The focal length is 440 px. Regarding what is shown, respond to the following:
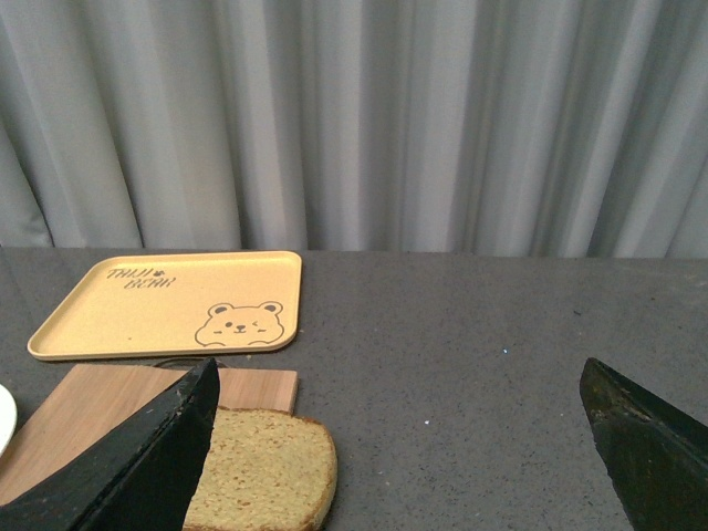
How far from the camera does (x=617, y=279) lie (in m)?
0.66

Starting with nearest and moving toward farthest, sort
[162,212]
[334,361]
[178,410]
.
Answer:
[178,410]
[334,361]
[162,212]

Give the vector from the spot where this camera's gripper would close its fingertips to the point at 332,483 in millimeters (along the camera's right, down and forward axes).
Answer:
(-25, 139, 232)

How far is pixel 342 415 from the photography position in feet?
1.40

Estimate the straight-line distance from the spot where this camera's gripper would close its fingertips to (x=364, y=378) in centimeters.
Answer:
38.2

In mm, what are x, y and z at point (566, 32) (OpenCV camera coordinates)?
(273, -307, 562)

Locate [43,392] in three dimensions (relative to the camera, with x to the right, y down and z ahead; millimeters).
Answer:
(-322, 125, 451)

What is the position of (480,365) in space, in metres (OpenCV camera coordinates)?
(0.140, 0.106, 0.490)

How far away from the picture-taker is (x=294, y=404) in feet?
1.45

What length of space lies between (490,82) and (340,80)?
0.711ft

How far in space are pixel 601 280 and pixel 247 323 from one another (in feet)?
1.69

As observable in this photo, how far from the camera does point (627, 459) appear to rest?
0.08 meters

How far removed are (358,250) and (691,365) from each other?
1.538 feet

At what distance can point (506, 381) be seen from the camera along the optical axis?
470mm

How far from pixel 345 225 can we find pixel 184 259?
0.864 feet

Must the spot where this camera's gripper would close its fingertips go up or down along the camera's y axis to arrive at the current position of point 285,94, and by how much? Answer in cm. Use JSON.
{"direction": "up", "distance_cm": 27.3}

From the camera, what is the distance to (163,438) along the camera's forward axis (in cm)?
7.5

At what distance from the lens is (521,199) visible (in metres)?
0.68

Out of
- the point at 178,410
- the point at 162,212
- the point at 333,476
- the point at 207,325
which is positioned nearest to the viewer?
the point at 178,410

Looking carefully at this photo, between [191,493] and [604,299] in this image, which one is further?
[604,299]

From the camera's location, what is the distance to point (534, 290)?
62.8 centimetres

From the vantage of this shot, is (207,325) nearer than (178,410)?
No

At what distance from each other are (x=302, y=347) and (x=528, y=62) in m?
0.49

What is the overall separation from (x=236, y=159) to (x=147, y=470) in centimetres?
66.6

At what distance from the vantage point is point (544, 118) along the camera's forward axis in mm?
620

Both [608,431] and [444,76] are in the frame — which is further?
[444,76]

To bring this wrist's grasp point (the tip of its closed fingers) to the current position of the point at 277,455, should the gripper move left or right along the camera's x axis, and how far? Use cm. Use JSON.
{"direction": "left", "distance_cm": 7.0}
